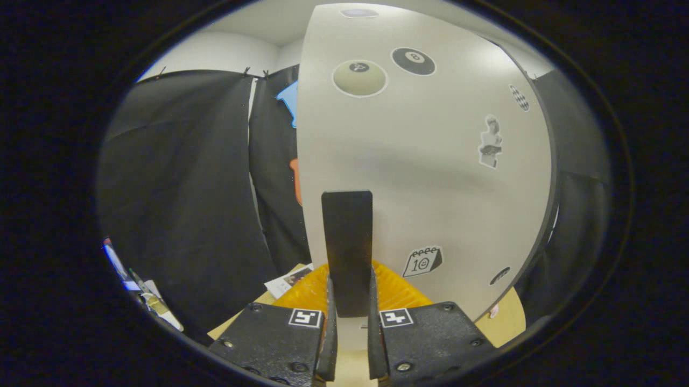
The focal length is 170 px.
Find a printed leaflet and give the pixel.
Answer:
[288,279]

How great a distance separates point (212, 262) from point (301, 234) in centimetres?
64.4

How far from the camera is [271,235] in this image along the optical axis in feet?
3.587

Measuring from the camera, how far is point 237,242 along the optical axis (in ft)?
2.932

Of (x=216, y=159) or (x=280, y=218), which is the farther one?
(x=280, y=218)

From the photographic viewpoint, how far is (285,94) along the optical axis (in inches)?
34.08

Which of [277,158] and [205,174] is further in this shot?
[277,158]

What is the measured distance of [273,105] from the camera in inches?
35.79

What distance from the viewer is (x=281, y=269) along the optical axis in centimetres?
114.8

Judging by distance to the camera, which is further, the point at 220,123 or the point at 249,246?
the point at 249,246

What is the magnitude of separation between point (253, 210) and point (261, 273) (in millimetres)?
541

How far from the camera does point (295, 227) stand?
3.385 feet

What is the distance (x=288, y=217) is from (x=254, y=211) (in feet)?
0.837

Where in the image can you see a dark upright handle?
(347,242)

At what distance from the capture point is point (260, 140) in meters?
0.959

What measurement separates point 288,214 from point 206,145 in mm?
724

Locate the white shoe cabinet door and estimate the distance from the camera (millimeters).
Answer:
(425,177), 148 millimeters

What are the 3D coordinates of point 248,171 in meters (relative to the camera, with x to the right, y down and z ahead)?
(-0.656, -0.175, 0.978)

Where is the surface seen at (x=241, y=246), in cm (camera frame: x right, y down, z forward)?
(-70.2, 38.1, 91.7)

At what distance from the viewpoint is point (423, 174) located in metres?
0.148

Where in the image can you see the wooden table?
(506, 322)
